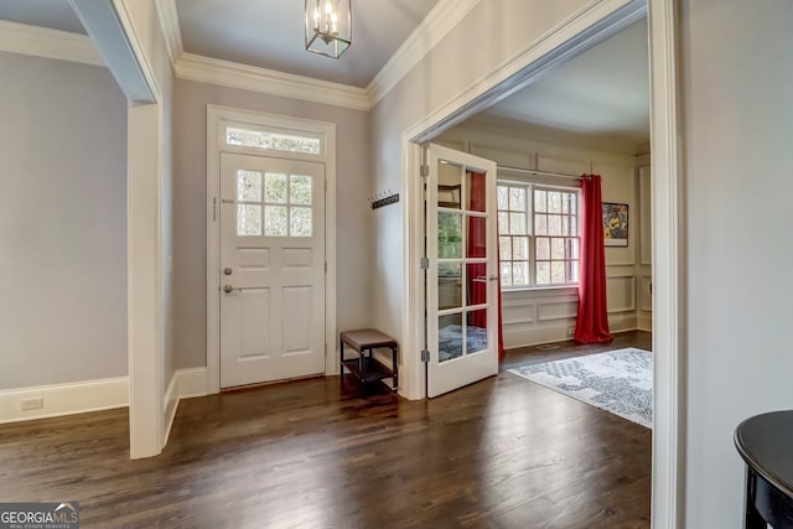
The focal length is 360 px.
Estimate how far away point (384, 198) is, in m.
3.293
